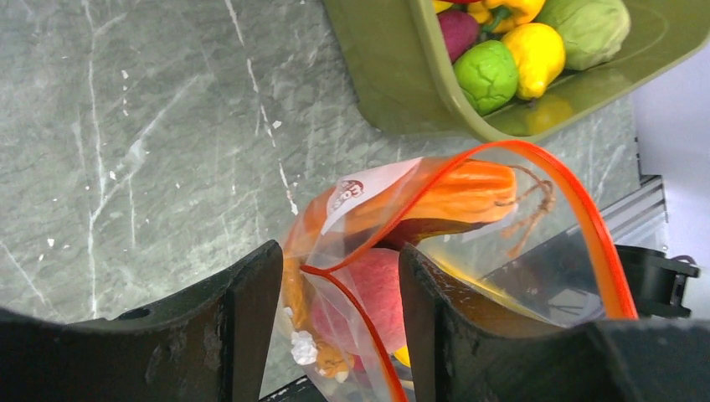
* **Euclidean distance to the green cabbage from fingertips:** 0.405 meters.
